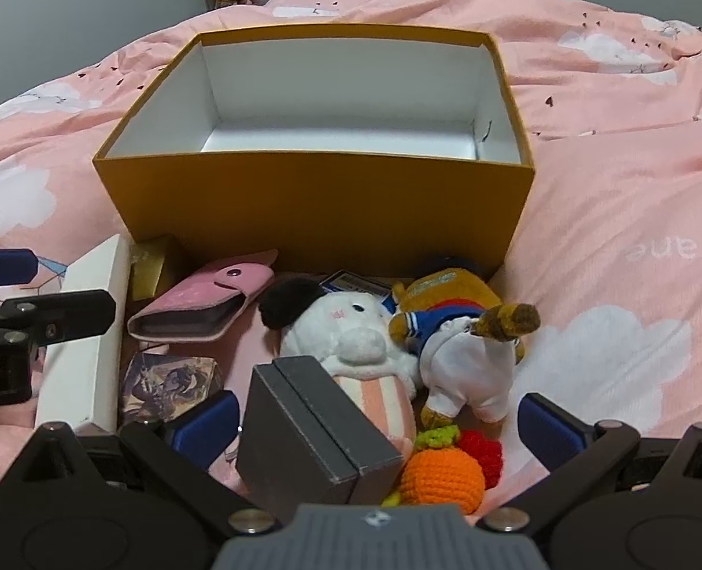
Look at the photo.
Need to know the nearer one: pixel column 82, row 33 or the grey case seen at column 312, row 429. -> the grey case seen at column 312, row 429
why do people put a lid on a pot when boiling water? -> A lid traps heat so the water boils faster.
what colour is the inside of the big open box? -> The inside of the big open box is white.
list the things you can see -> open box, plush toys, wallet, small boxes, crocheted items, gripper, bedding
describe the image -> A gripper hovers over a bed where plush toys, small boxes and a wallet lie in front of an empty open box.
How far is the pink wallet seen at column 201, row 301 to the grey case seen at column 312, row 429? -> 5.2 inches
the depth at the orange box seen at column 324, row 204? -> 10.9 inches
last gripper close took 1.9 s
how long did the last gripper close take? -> The last gripper close took 1.9 s.
